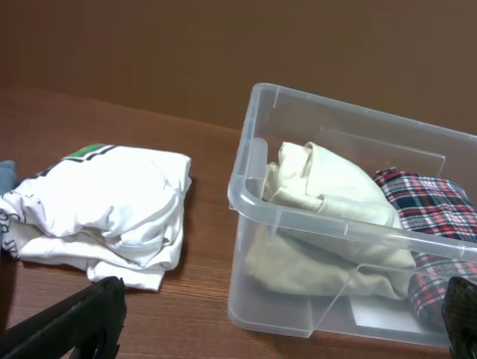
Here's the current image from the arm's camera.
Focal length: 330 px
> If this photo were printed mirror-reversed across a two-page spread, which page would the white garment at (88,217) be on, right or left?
right
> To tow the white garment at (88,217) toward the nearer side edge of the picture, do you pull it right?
no
